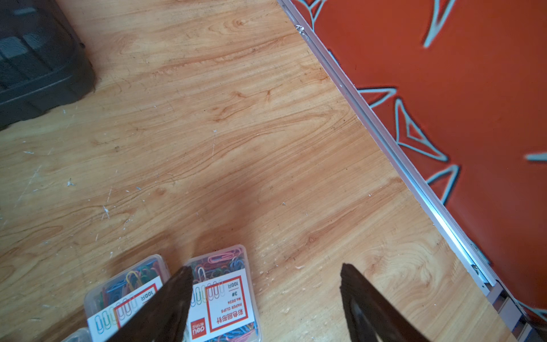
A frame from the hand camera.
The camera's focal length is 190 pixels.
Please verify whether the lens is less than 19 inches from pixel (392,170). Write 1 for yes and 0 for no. 1
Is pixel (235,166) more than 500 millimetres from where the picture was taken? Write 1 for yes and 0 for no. 0
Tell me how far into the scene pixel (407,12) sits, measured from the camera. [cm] Close to 25.0 centimetres.
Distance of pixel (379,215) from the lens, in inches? Estimated at 8.8 inches.
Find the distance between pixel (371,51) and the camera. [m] Approximately 0.309 metres.
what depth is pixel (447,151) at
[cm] Roughly 27.4 centimetres.
